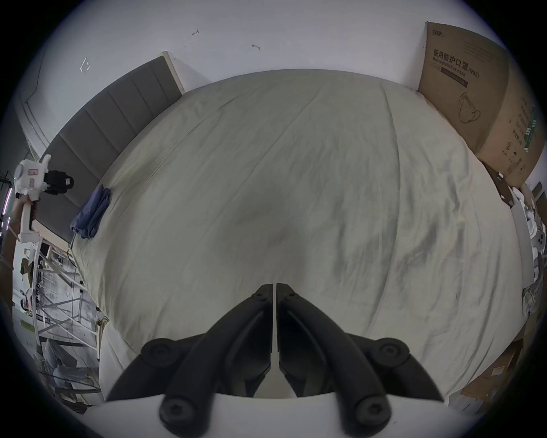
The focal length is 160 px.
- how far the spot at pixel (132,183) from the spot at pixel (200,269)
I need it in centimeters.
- That's roughly 35.9 centimeters.
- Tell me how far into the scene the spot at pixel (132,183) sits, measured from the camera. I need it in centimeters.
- Looks like 32.4 centimeters.
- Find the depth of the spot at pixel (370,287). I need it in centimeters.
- It's roughly 14.6 centimeters from the lens.
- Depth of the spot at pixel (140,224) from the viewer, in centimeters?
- Depth: 24.3 centimeters.
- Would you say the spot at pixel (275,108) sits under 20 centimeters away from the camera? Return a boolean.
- false
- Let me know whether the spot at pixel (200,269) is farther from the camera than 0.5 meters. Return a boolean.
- false
